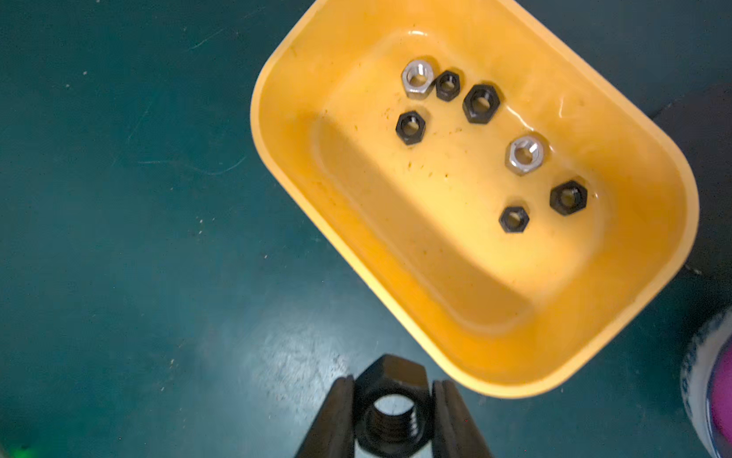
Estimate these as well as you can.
Q1. what is distance of the spot at pixel column 347, row 15 to the camera
Answer in centimetres. Just the number.
A1. 19.8

Q2. How far into the scene is the spot at pixel column 512, row 173, counting from the camera in centimetres? Just the number.
A2. 21.9

Q3. From this vantage point, how far off is the spot at pixel column 39, row 60 in centimetres? Just the number.
A3. 33.1

Q4. Determine whether the spot at pixel column 196, row 116 or the spot at pixel column 533, row 89 is closer to the camera.
A4. spot at pixel column 533, row 89

Q5. What's the distance between the spot at pixel column 39, row 60 and the spot at pixel column 196, row 116 in centimetres? Just the number.
A5. 19.6

Q6. Is the spot at pixel column 475, row 87 nearer to the point the photo was taken from than the spot at pixel column 337, row 322?
A6. Yes.

